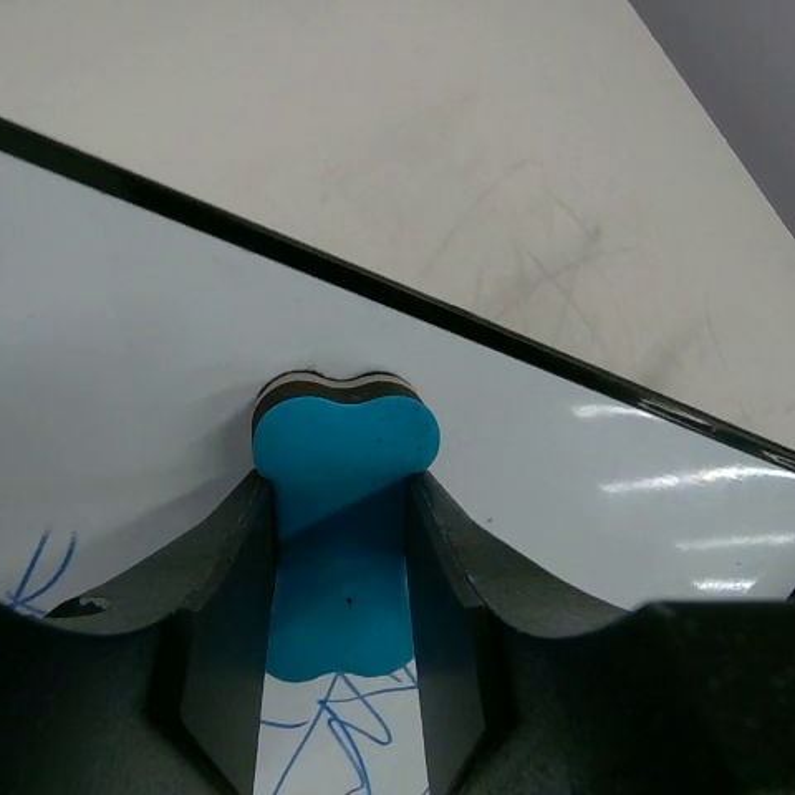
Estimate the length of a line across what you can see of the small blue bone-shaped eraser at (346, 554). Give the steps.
True size ≈ 6.7 cm
Edges: (346, 381), (346, 671)
Size in pixels = 671 − 381 = 290 px
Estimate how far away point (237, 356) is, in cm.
13.8
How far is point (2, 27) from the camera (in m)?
0.29
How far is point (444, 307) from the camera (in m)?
0.15
